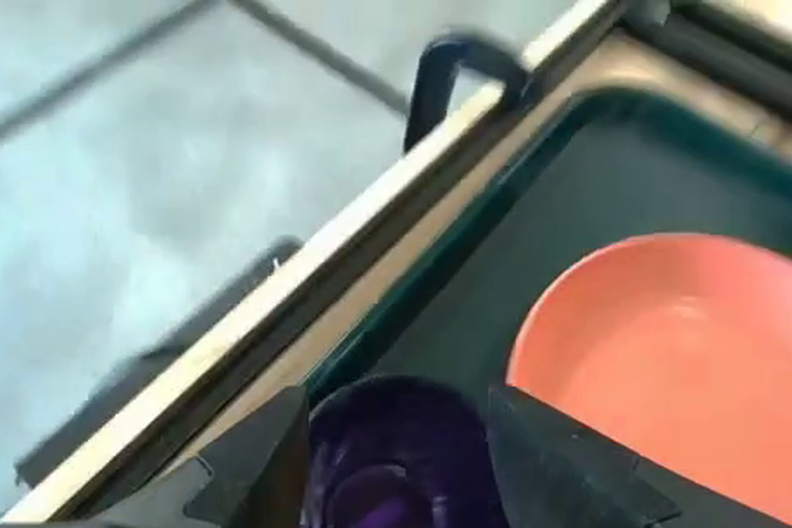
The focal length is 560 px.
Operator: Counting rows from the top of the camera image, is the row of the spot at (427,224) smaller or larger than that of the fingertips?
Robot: smaller
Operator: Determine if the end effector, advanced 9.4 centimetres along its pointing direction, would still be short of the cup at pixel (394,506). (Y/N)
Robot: Y
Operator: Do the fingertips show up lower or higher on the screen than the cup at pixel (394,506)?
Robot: higher
